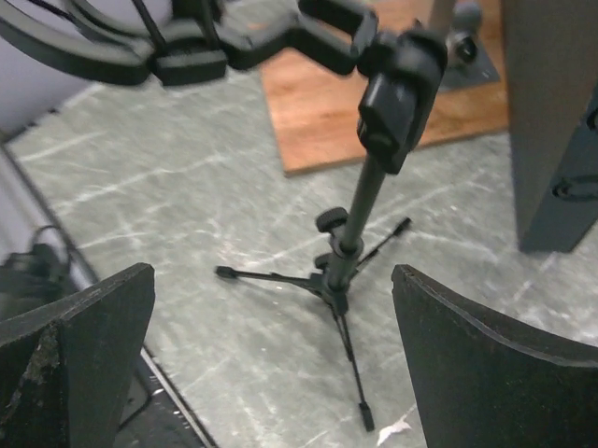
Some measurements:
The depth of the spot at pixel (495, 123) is 45.6 centimetres.
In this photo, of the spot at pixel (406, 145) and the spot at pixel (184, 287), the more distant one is the spot at pixel (184, 287).
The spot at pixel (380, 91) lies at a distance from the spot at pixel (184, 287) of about 34.0 centimetres.
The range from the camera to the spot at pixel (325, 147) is 44.5 centimetres.
